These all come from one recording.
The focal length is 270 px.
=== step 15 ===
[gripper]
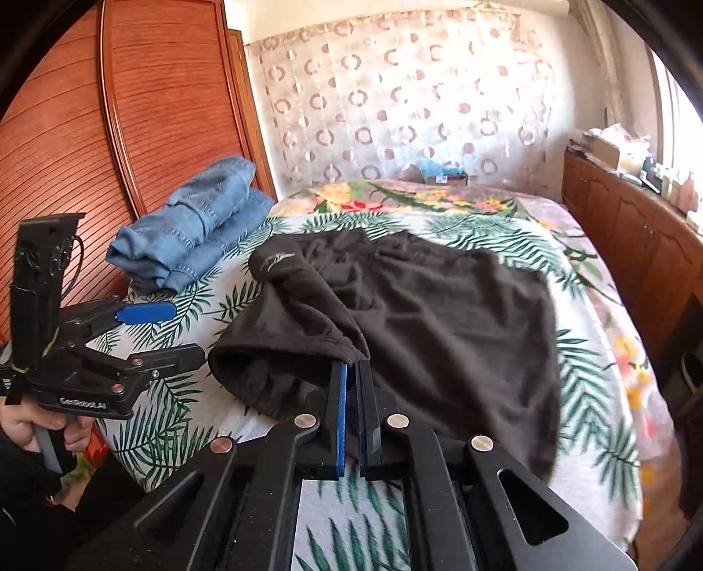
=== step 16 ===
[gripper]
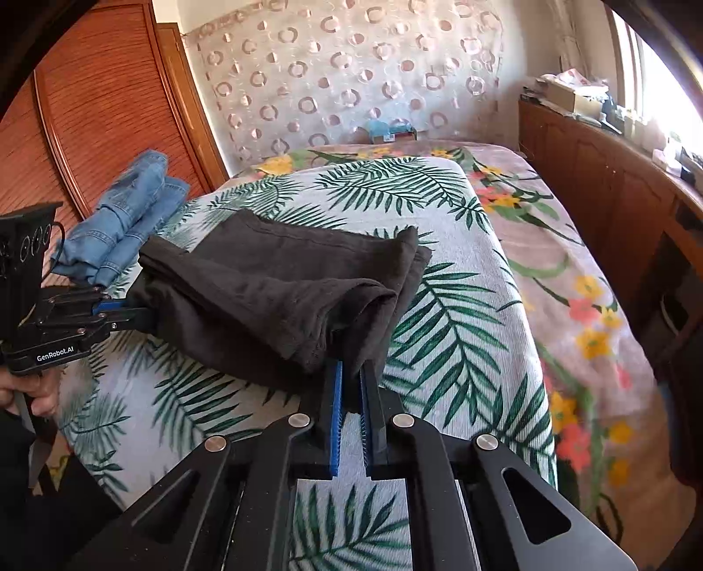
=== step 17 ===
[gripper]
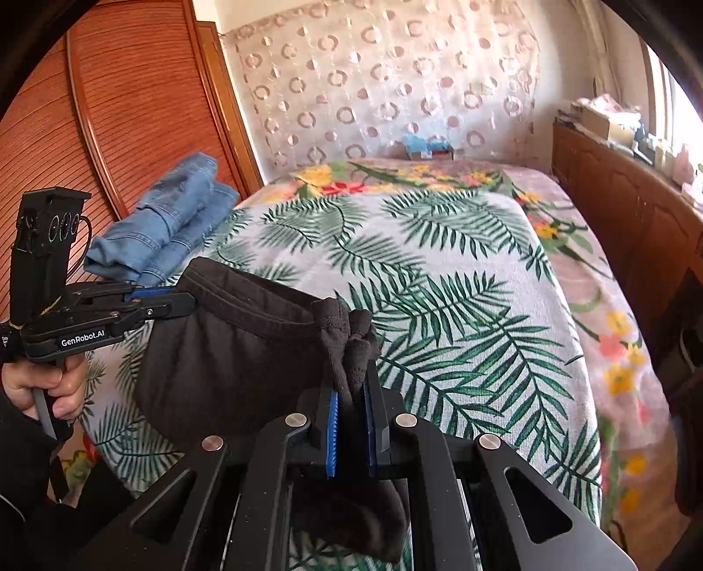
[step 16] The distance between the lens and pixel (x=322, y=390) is 10 cm.
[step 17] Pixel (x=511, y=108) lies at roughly 128 cm from the camera.
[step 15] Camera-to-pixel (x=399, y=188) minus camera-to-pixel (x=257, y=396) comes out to 114 cm.
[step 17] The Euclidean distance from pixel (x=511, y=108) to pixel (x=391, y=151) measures 99 cm.
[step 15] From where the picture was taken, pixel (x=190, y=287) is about 35 cm away.
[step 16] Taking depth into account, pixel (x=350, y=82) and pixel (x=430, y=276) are 200 cm apart.
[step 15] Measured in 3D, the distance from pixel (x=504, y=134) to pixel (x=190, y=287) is 208 cm.
